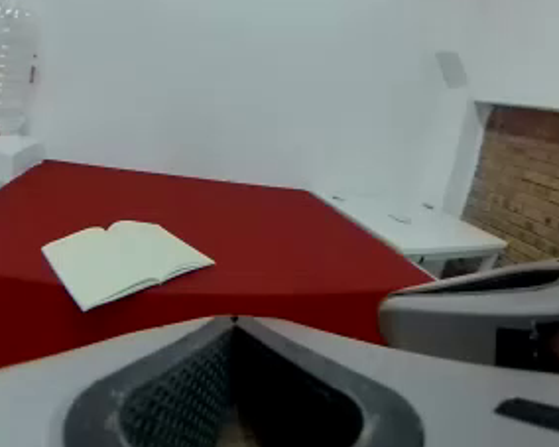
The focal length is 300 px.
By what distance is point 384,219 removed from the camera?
1.26m

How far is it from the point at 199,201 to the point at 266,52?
27.77 inches

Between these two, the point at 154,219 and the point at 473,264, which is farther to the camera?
the point at 473,264

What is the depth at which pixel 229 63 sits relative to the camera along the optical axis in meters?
1.09

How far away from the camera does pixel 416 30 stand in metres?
1.34

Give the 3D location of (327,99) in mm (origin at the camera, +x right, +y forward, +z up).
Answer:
(236, 1304, 567)

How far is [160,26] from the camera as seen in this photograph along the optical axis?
3.052ft

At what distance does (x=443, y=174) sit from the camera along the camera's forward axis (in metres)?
1.62

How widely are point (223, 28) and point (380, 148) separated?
3.224ft

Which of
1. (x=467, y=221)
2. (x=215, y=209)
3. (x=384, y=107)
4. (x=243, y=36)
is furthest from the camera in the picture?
(x=467, y=221)

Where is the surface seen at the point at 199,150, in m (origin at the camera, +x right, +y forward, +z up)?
(-0.332, 1.187, 0.304)

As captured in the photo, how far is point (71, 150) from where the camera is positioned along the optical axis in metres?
0.99

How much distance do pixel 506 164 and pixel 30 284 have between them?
2.04 m

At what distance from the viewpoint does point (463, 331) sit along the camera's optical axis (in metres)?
0.11

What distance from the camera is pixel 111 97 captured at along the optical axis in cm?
97.0

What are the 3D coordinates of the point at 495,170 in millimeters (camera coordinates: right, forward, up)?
(1243, 1543, 261)

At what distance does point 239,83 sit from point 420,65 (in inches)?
40.16

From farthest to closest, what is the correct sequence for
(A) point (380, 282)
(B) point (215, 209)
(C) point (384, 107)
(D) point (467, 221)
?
(D) point (467, 221), (C) point (384, 107), (B) point (215, 209), (A) point (380, 282)

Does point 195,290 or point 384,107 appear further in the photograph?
point 384,107

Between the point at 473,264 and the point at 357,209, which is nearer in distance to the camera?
the point at 357,209

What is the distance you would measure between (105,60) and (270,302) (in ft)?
3.47

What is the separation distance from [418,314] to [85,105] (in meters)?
1.25

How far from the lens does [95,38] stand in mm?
855
